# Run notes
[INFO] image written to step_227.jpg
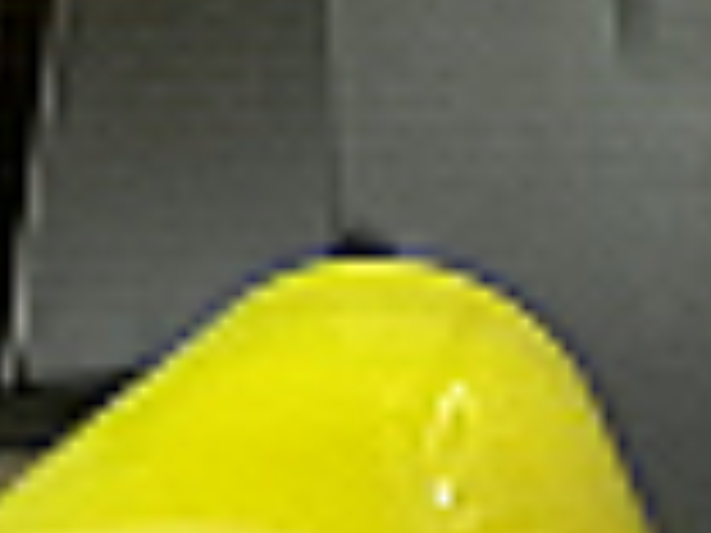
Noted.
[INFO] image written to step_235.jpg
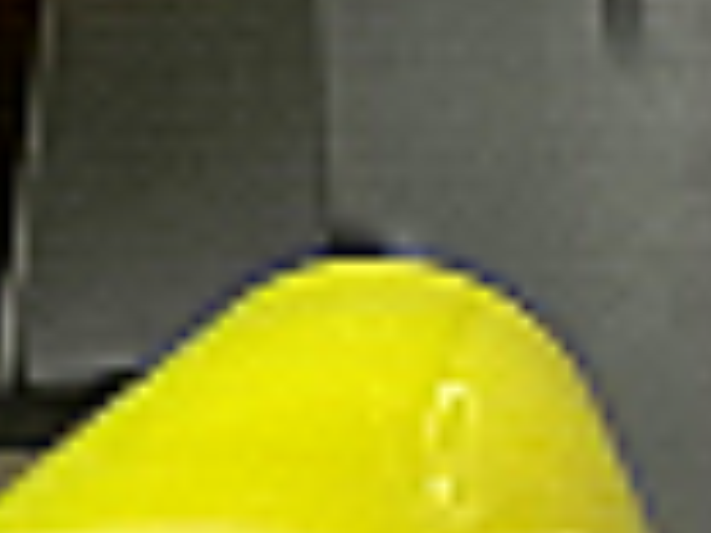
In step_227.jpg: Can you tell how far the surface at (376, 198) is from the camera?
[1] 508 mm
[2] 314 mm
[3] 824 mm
[1]
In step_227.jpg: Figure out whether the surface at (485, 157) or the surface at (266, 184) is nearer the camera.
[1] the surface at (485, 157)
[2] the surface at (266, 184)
[1]
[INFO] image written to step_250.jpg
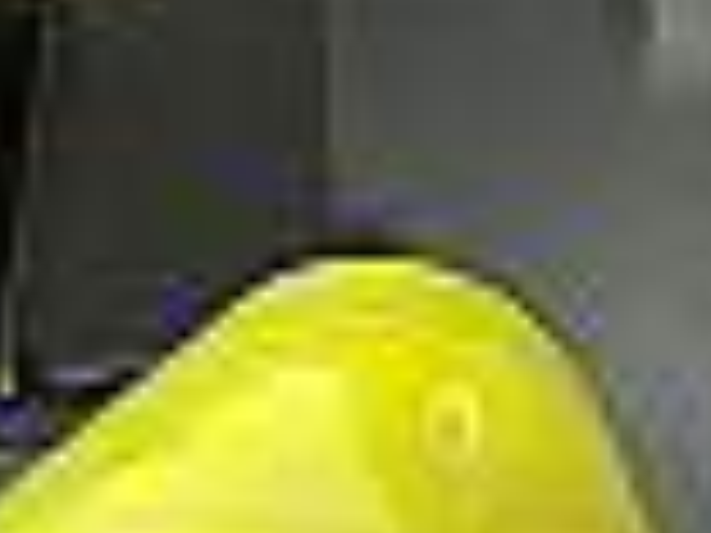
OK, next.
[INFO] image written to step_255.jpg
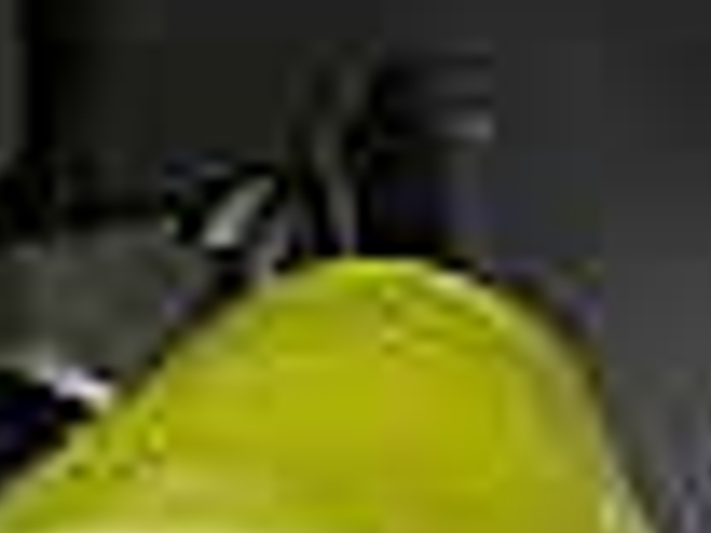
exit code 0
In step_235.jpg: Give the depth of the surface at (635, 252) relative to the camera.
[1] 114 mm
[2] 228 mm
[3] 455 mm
[3]
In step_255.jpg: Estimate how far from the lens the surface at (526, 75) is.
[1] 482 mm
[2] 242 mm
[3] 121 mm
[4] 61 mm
[1]
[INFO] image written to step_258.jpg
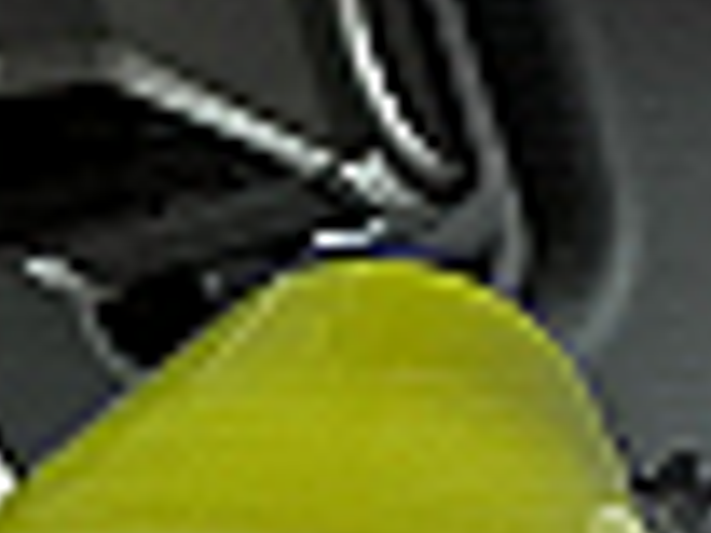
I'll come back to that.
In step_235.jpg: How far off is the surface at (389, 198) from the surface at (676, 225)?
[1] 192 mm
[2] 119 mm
[2]
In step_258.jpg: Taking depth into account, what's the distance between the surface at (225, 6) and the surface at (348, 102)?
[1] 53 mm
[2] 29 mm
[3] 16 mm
[1]
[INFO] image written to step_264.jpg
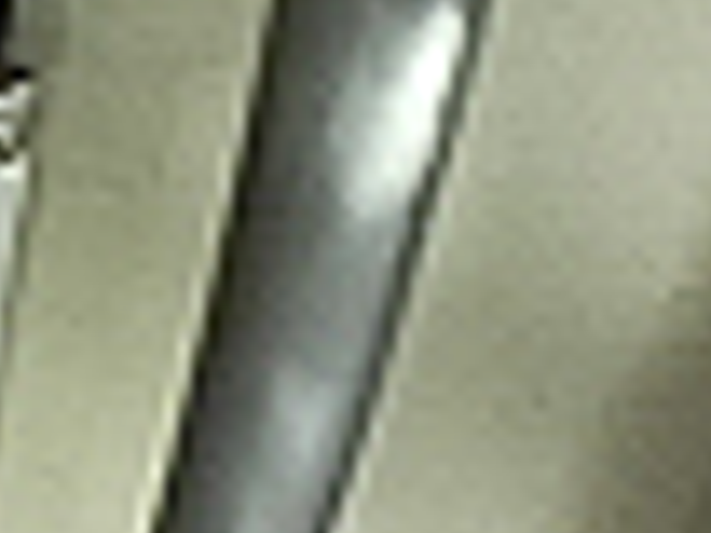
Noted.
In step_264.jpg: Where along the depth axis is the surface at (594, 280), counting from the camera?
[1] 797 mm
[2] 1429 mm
[1]
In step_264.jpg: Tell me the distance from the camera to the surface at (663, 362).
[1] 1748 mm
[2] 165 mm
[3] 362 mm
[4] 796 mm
[4]
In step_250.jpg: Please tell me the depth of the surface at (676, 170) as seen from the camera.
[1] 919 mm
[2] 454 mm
[2]
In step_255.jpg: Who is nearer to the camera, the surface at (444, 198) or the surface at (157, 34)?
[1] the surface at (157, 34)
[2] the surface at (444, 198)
[2]
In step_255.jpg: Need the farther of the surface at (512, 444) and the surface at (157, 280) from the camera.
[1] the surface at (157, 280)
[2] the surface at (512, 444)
[1]
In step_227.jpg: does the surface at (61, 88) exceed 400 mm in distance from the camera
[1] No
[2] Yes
[2]
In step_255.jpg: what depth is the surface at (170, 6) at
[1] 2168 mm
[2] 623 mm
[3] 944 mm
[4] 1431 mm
[2]
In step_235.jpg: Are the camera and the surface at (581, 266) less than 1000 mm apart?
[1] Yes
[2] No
[1]
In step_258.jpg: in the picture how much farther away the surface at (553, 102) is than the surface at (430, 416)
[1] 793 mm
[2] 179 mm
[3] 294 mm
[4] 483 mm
[3]
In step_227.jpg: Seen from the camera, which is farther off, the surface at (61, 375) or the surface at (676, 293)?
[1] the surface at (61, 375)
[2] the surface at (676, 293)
[1]
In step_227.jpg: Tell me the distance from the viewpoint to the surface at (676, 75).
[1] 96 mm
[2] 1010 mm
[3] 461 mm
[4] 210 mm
[3]
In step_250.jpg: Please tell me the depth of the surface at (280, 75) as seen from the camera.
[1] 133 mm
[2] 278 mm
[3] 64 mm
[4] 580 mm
[4]
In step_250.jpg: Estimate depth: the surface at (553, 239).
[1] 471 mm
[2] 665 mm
[1]
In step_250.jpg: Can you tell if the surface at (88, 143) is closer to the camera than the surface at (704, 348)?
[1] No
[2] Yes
[1]
